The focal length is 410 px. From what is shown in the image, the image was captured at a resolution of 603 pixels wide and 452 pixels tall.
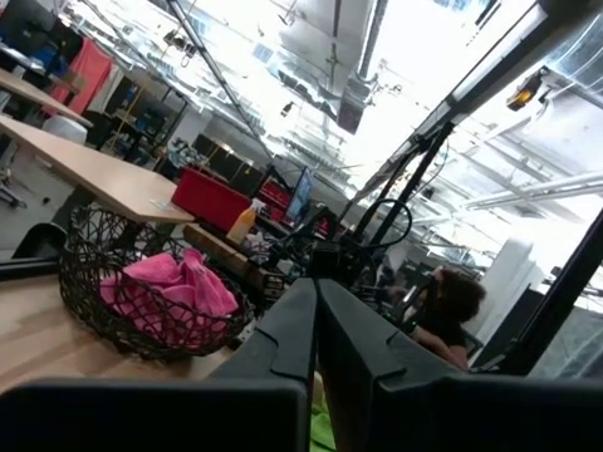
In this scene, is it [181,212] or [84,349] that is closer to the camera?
[84,349]

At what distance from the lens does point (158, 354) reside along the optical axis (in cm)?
53.7

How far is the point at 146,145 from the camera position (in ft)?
16.421

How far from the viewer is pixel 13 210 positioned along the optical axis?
3.164m

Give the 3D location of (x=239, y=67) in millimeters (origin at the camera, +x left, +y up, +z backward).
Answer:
(787, 1992, -5077)

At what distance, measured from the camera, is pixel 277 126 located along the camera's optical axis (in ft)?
16.942

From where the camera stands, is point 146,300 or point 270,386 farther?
point 146,300

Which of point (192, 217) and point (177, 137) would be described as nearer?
point (192, 217)

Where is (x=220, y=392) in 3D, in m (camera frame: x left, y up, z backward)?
(0.007, -0.015, -0.036)

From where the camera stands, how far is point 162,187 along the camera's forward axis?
2504 millimetres

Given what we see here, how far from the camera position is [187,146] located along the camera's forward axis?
5.111 m

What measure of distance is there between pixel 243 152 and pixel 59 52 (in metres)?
2.276

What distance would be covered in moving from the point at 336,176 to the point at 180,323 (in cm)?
469.8

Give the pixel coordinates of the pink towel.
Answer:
(172, 288)

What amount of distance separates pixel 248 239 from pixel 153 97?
143.54 inches

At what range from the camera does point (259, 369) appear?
2.37 inches

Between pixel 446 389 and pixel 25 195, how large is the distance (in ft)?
14.148

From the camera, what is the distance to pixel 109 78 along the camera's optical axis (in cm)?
487.1
